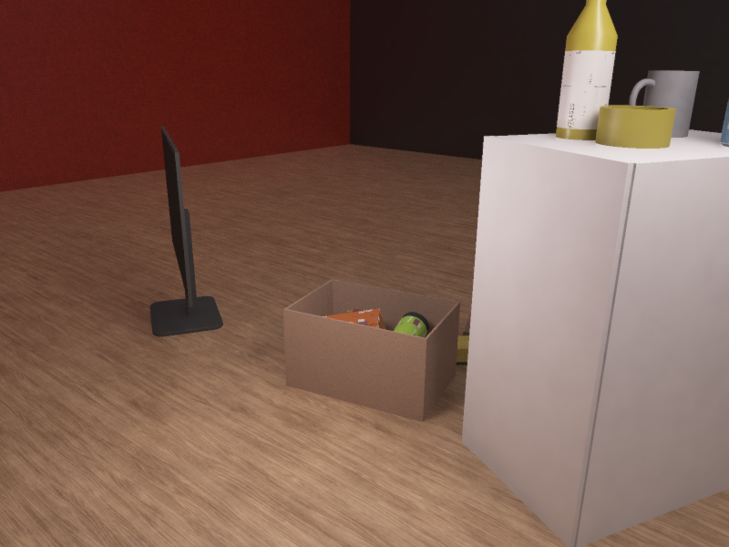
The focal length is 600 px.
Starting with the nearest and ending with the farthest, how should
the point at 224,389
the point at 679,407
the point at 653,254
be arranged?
the point at 653,254
the point at 679,407
the point at 224,389

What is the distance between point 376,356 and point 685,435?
51.5 centimetres

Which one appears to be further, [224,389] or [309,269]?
[309,269]

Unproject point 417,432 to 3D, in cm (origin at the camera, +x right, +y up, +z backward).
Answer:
(9.6, -28.8, -108.9)

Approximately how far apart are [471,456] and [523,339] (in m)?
0.272

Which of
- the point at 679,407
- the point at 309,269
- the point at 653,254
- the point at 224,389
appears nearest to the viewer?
the point at 653,254

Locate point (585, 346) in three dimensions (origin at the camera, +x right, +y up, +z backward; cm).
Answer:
(27.6, -9.2, -75.2)

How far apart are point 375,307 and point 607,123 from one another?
664 millimetres

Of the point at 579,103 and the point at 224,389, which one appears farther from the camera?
the point at 224,389

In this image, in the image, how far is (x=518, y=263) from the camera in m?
0.853

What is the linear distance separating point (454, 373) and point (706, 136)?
0.646 m

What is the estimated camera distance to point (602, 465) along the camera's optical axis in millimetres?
798

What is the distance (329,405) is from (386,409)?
0.114 m

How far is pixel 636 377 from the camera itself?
30.34 inches

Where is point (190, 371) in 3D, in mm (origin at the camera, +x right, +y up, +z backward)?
(-374, -211, -1296)

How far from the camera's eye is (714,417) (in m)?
0.873

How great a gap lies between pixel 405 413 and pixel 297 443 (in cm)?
21.2

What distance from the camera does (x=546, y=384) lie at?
83.1 centimetres

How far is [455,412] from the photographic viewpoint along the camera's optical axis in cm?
115.3

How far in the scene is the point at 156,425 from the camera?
1.103 meters

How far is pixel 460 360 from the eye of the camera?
133.0 centimetres

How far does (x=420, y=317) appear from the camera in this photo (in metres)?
1.230
